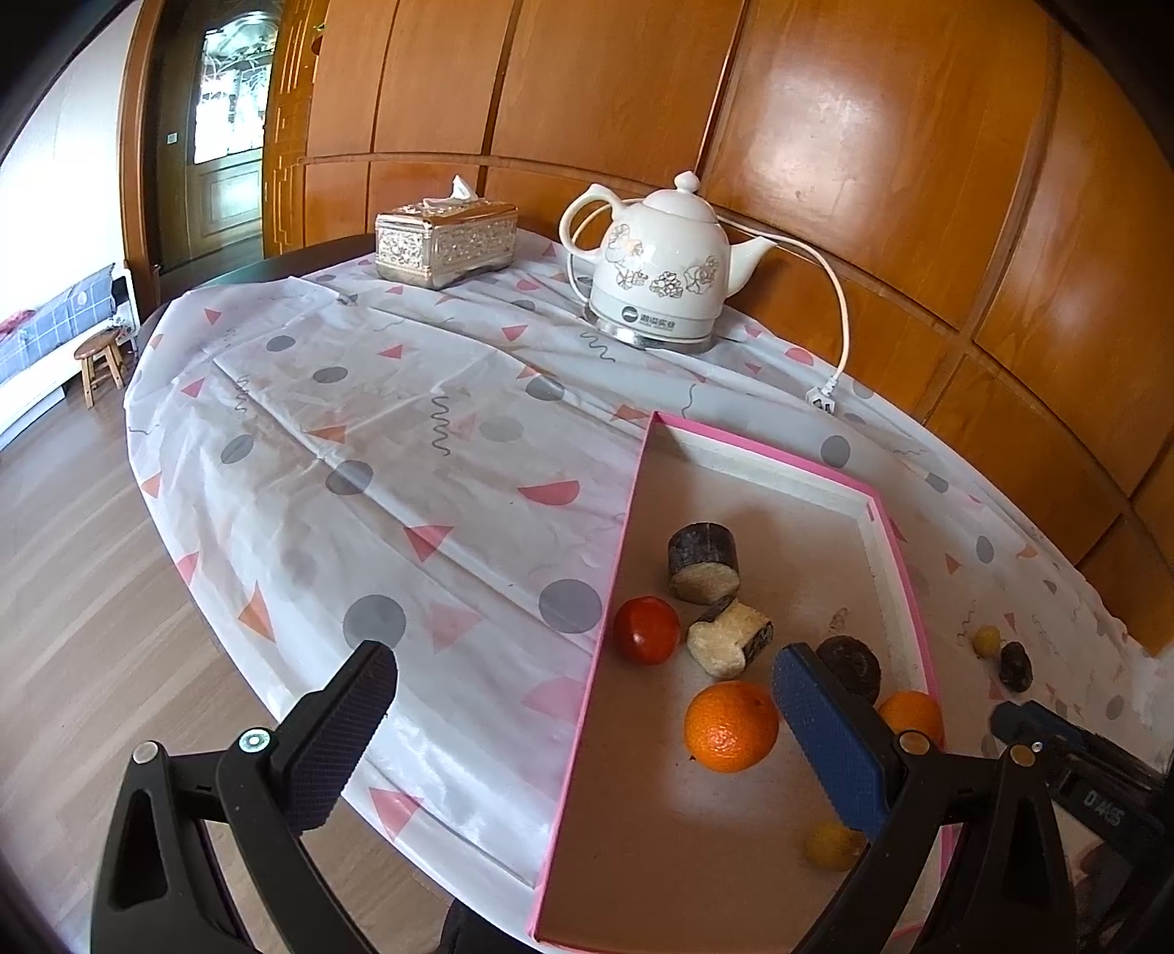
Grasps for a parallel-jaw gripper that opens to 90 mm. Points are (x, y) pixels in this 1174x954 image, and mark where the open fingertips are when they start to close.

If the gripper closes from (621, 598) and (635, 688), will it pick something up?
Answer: Yes

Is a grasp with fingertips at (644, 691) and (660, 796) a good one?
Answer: No

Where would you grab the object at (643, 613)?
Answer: [[638, 581], [644, 710]]

